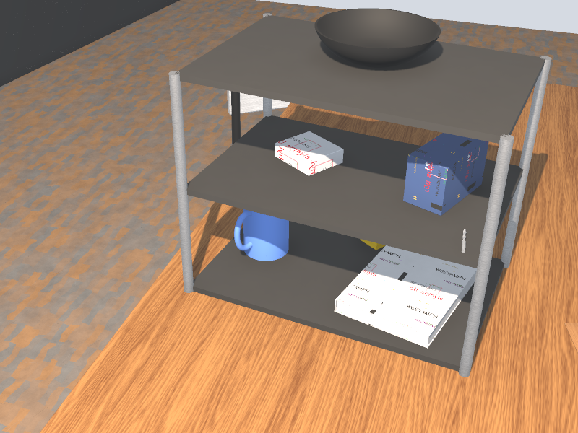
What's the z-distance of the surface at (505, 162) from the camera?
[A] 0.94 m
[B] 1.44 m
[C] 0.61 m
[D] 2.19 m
[A]
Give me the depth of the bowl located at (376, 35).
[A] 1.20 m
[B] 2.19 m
[A]
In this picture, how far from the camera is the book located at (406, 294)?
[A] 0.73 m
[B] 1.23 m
[B]
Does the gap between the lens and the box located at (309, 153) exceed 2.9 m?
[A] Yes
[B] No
[B]
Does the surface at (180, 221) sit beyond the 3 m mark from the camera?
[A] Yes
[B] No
[B]
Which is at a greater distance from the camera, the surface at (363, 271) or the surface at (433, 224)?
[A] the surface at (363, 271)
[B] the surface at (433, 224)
[A]
